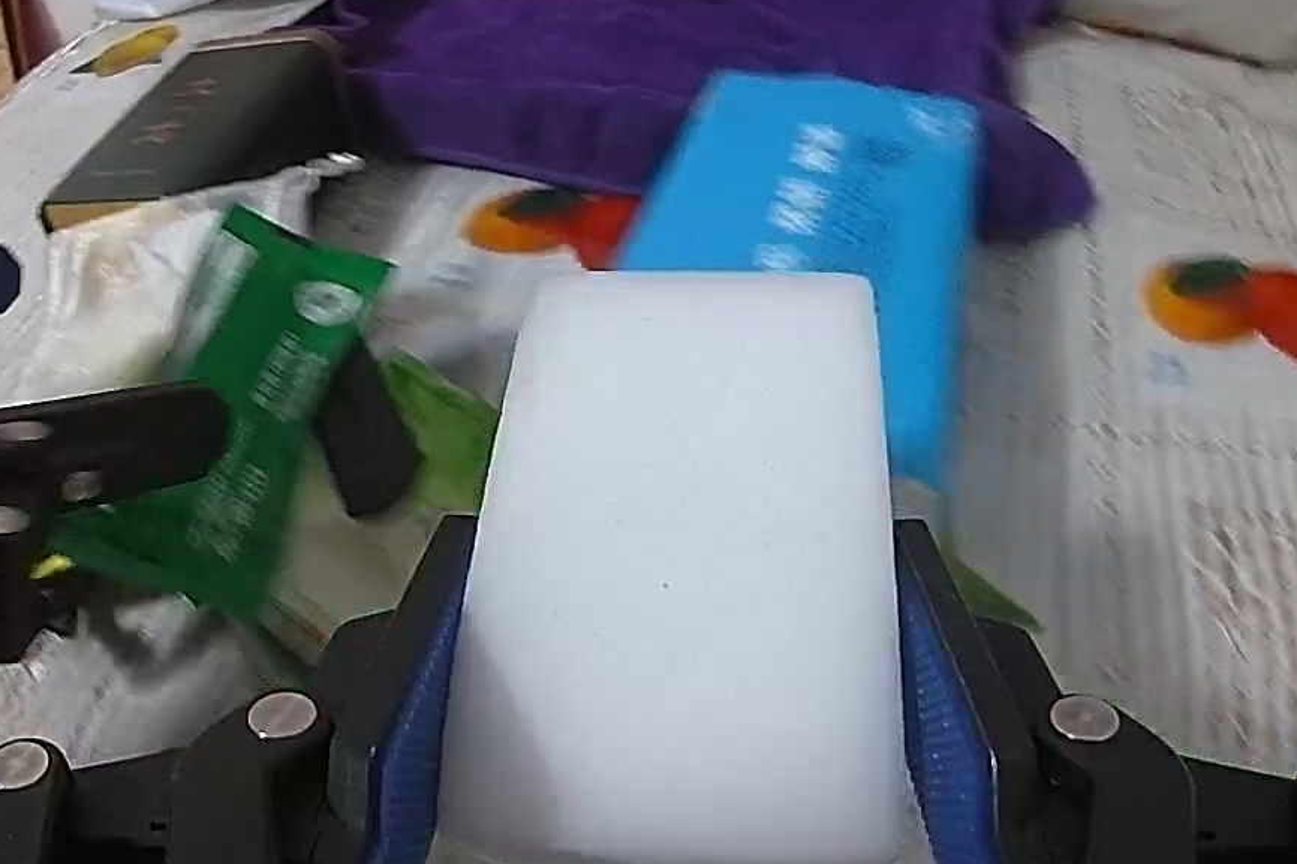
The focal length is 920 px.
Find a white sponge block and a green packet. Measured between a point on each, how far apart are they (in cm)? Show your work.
White sponge block: pixel (677, 647), depth ≈ 9.0 cm
Green packet: pixel (270, 322), depth ≈ 22.3 cm
Gap in the image plane ≈ 11.1 cm
Depth gap = 22.3 - 9.0 = 13.3 cm
Straight-line distance = √(gap in the image plane² + depth gap²) = √(11.1² + 13.3²) = 17.3 cm
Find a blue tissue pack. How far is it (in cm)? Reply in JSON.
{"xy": [785, 174], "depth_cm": 25.1}
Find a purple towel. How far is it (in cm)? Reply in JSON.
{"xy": [535, 45], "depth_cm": 45.0}
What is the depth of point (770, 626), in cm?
9.2
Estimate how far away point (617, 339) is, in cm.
12.1
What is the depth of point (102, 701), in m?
0.196
